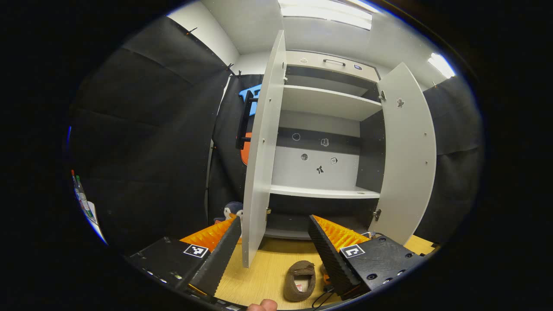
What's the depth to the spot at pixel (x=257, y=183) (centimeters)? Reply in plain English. The depth of the spot at pixel (x=257, y=183) is 23.8 cm.
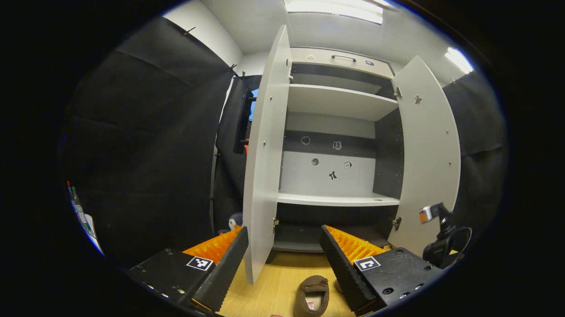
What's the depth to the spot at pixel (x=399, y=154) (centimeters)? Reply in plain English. The depth of the spot at pixel (x=399, y=154) is 44.4 cm.
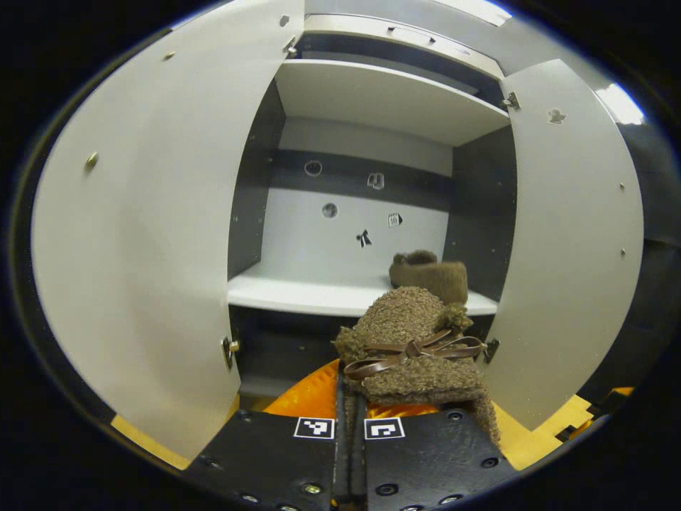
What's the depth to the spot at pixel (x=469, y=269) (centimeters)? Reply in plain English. The depth of the spot at pixel (x=469, y=269) is 44.8 cm.
